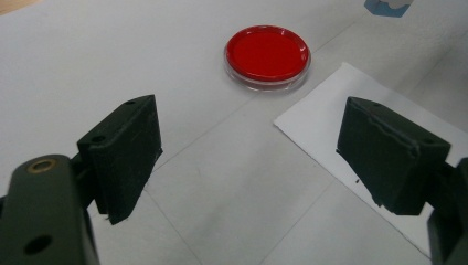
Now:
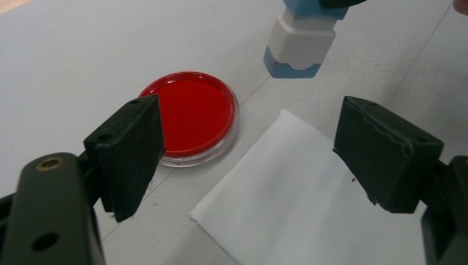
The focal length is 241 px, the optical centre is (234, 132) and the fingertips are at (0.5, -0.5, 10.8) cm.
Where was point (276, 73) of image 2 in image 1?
[376, 11]
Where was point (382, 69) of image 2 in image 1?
[431, 41]
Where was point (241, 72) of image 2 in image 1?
[314, 30]
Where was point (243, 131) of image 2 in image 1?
[311, 74]
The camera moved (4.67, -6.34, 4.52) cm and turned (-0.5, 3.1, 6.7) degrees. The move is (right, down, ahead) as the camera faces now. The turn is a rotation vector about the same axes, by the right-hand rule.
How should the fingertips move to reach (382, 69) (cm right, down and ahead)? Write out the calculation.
Match in image 1: (431, 41)
Lens distortion: small
Without the rotation = (431, 41) rotated by (0.5, -3.1, -6.7) degrees = (399, 21)
Parallax in y = 21 − 69 = -48 px
Pixels from centre = 21 − 132 = -111 px
Depth = (focal length × move down − pixels from centre × move ahead) ÷ parallax = (241 × (-6.34) − (-111) × 4.52) ÷ (-48) = (-1527.94 − (-501.72)) ÷ (-48) = -1026.22 ÷ (-48) = 21.4 cm
Right of the camera ≈ 13.3 cm
Down from the camera ≈ -5.8 cm
From the fingertips = (right, down, depth) − fingertips = (13.3, -5.8, 21.4) − (0.5, -0.5, 10.8) = (12.8, -5.3, 10.6) cm
Is that point where the fingertips would close? no
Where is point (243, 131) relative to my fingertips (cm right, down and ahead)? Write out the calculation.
Match in image 1: (311, 74)
Lens distortion: small
Without the rotation = (311, 74) rotated by (0.5, -3.1, -6.7) degrees = (290, 65)
Parallax in y = 65 − 131 = -66 px
Pixels from centre = 65 − 132 = -67 px
Depth = (focal length × move down − pixels from centre × move ahead) ÷ parallax = (241 × (-6.34) − (-67) × 4.52) ÷ (-66) = (-1527.94 − (-302.84)) ÷ (-66) = -1225.1 ÷ (-66) = 18.6 cm
Right of the camera = (x − centre x) × depth ÷ focal length = (243 − 234) × 18.6 ÷ 241 = 0.7 cm
Down from the camera = (y − centre y) × depth ÷ focal length = (131 − 132) × 18.6 ÷ 241 = -0.1 cm
From the fingertips = (right, down, depth) − fingertips = (0.7, -0.1, 18.6) − (0.5, -0.5, 10.8) = (0.2, 0.4, 7.8) cm
Is that point where the fingertips would close? no
